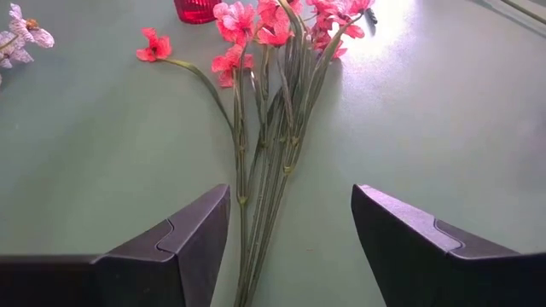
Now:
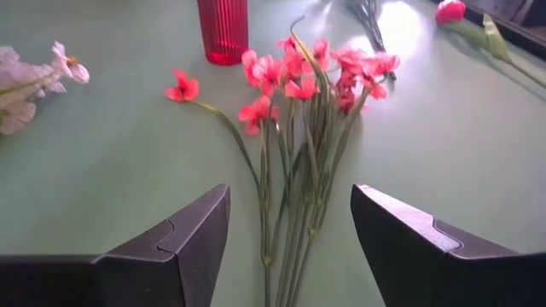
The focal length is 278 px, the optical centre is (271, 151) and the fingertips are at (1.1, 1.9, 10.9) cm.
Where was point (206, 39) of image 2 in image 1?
[177, 1]
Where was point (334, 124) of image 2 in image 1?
[309, 67]
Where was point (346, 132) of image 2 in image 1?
[322, 73]
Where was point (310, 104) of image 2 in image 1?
[285, 49]
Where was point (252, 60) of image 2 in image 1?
[223, 11]
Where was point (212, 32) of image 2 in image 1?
out of view
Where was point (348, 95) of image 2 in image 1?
[324, 38]
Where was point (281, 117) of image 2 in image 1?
[254, 64]
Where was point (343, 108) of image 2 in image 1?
[319, 51]
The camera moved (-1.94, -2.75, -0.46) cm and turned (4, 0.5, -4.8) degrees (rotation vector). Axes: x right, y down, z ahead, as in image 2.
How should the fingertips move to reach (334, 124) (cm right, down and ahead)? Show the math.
Match in image 1: (309, 67)
Lens distortion: small
With the camera's turn undone = (309, 67) rotated by (-4, -0.5, 4.8) degrees = (312, 91)
Shift in y = 91 - 124 = -33 px
Pixels from centre = 91 - 151 = -60 px
Depth = (focal length * move down - pixels from centre * move ahead) / shift = (278 * (-2.75) - (-60) * (-0.46)) / (-33) = (-764.5 - 27.6) / (-33) = -792.1 / (-33) = 24.0 cm
Right of the camera = (x - centre x) * depth / focal length = (334 - 271) * 24.0 / 278 = 5.4 cm
Down from the camera = (y - centre y) * depth / focal length = (124 - 151) * 24.0 / 278 = -2.3 cm
From the fingertips = (right, down, depth) - fingertips = (5.4, -2.3, 24.0) - (1.1, 1.9, 10.9) = (4.3, -4.2, 13.1) cm
Is that point where the fingertips would close? no
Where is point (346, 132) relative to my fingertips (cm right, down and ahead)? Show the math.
Match in image 1: (322, 73)
Lens distortion: small
With the camera's turn undone = (322, 73) rotated by (-4, -0.5, 4.8) degrees = (324, 98)
Shift in y = 98 - 132 = -34 px
Pixels from centre = 98 - 151 = -53 px
Depth = (focal length * move down - pixels from centre * move ahead) / shift = (278 * (-2.75) - (-53) * (-0.46)) / (-34) = (-764.5 - 24.38) / (-34) = -788.88 / (-34) = 23.2 cm
Right of the camera = (x - centre x) * depth / focal length = (346 - 271) * 23.2 / 278 = 6.3 cm
Down from the camera = (y - centre y) * depth / focal length = (132 - 151) * 23.2 / 278 = -1.6 cm
From the fingertips = (right, down, depth) - fingertips = (6.3, -1.6, 23.2) - (1.1, 1.9, 10.9) = (5.2, -3.5, 12.3) cm
Is that point where the fingertips would close? no
